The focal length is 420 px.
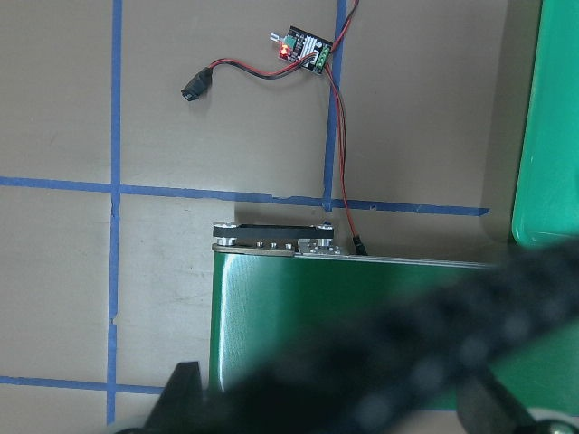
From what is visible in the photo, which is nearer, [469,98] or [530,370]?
[530,370]

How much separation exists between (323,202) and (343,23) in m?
0.196

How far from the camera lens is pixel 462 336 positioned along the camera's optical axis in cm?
10.0

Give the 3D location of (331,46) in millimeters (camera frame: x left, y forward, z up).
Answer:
(-42, 450, 185)

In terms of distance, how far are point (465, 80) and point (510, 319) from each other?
0.419 metres

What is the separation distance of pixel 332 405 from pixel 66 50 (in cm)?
50.2

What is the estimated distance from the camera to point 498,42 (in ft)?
1.494

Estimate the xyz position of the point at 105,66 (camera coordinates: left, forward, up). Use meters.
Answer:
(0.204, 0.458, 0.167)

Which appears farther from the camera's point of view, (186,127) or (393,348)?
(186,127)

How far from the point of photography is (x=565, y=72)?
0.457 metres

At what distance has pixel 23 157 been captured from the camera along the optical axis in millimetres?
470

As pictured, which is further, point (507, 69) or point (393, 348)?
point (507, 69)

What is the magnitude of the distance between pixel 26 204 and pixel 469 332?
511mm

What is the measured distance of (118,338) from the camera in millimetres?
496

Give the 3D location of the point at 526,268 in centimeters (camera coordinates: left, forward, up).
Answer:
(-6.7, 11.9, -1.4)

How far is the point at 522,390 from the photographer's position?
1.410 ft

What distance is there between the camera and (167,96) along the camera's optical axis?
0.462m

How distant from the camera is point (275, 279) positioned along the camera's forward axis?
1.359ft

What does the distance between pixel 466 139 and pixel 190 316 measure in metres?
0.375

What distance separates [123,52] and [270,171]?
0.205 metres

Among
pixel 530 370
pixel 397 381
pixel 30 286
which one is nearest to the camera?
pixel 397 381

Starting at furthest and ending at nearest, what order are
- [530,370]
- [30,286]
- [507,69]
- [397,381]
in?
[30,286]
[507,69]
[530,370]
[397,381]

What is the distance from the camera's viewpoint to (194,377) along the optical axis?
0.451 feet
